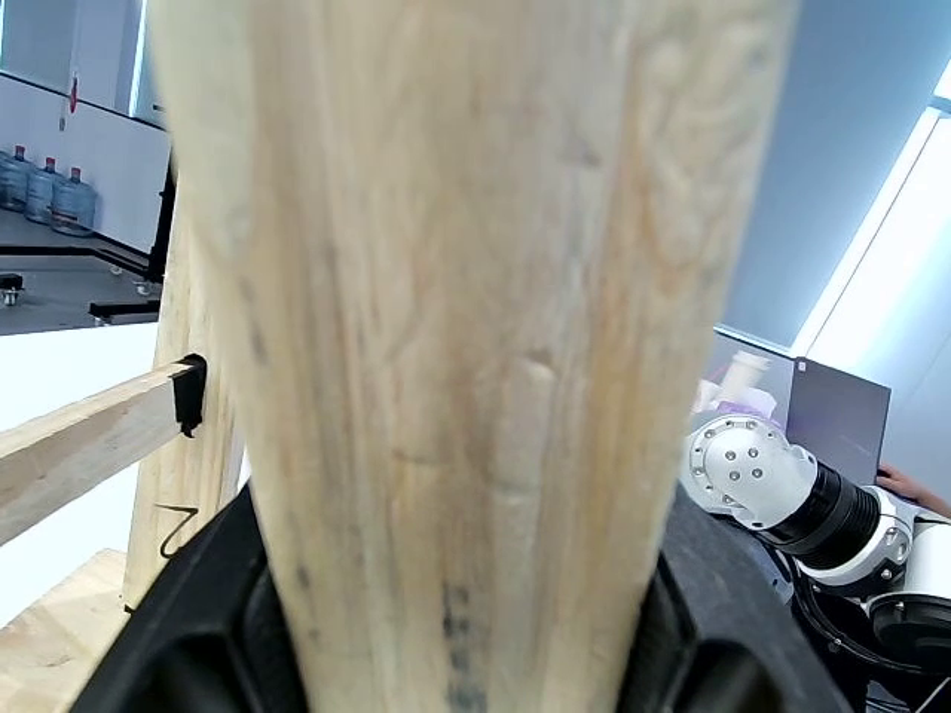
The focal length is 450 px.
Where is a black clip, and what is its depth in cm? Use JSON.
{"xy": [189, 395], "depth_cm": 18.3}
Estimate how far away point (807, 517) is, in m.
0.267
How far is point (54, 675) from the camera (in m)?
0.180
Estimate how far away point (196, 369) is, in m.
0.185
